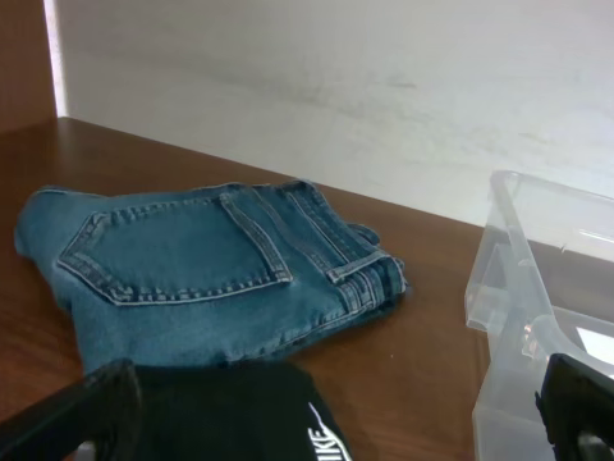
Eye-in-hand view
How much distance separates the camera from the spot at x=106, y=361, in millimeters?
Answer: ~258 millimeters
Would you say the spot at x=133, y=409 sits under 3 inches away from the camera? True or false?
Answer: false
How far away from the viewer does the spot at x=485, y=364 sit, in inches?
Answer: ~13.9 inches
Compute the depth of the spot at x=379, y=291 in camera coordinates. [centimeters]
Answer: ~36.4 centimeters
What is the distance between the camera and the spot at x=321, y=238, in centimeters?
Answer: ~40.5 centimeters
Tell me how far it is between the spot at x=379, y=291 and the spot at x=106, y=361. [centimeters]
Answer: ~21.3 centimeters
